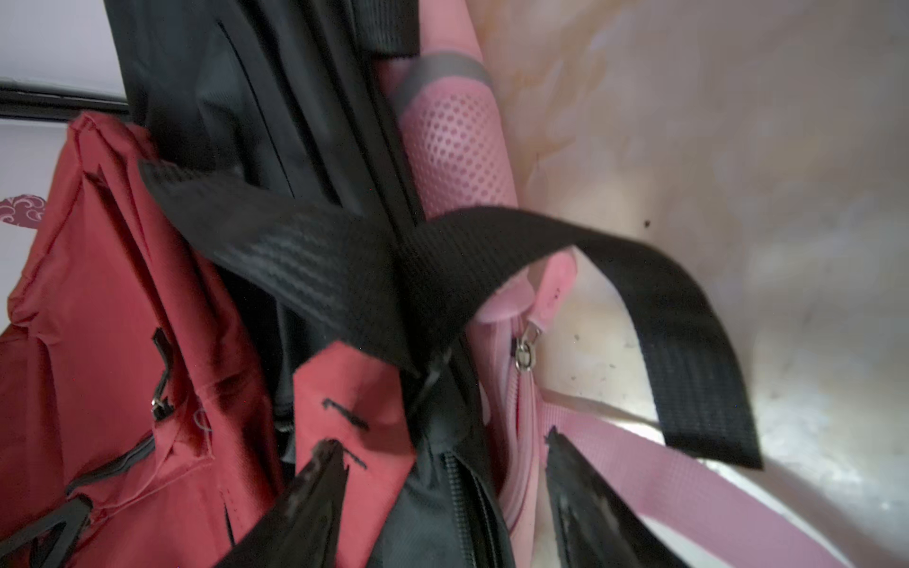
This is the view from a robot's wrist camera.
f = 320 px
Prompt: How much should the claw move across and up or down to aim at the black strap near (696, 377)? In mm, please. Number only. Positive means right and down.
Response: [+80, -11]

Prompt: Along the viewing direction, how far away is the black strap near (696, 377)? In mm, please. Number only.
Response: 108

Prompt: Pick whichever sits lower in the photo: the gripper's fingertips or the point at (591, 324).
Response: the gripper's fingertips

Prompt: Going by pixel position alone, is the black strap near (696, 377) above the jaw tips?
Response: yes

